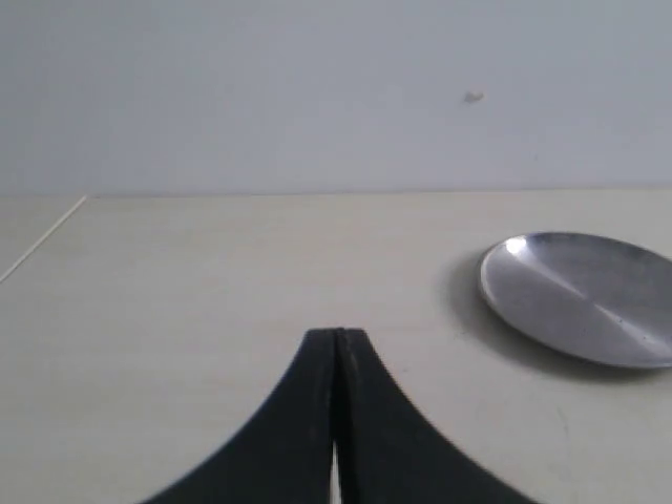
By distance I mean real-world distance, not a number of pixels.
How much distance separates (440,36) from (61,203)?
0.53 metres

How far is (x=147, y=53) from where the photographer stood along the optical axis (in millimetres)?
616

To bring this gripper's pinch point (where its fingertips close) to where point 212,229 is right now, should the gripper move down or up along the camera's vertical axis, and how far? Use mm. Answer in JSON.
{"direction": "up", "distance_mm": 31}

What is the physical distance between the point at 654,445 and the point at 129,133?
0.63m

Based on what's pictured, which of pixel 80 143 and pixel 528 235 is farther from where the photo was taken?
pixel 80 143

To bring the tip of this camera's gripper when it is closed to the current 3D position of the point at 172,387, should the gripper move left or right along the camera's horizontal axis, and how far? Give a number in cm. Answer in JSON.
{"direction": "left", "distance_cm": 12.4}

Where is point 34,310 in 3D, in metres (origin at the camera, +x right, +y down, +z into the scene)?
(-0.281, 0.077, 0.489)

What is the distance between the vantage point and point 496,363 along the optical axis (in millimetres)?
407

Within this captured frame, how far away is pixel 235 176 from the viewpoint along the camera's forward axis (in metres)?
0.69

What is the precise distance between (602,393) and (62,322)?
450 mm

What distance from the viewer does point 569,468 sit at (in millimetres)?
324

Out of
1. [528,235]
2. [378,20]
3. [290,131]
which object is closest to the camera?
[528,235]

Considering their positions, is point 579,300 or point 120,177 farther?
point 120,177

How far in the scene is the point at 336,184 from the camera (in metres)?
0.70

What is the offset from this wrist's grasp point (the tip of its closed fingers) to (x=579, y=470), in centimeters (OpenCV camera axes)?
(15.0, 11.8, 20.3)

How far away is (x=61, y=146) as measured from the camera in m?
0.68

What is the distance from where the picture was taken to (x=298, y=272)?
532 mm

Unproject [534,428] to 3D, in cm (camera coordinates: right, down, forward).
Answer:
(13.5, 13.5, 35.2)

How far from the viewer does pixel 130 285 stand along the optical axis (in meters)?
0.52

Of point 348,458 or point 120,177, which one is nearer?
point 348,458

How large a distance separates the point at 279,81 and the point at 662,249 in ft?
1.52

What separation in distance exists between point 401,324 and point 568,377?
0.14m

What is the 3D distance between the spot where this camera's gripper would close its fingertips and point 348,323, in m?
0.34

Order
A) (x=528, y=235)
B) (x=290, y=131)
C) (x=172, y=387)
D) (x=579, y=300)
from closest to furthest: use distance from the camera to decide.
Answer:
(x=172, y=387)
(x=579, y=300)
(x=528, y=235)
(x=290, y=131)

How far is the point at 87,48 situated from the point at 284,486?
66.8cm

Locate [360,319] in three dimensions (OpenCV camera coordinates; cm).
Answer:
(2.4, 8.1, 46.0)

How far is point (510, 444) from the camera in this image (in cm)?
34.1
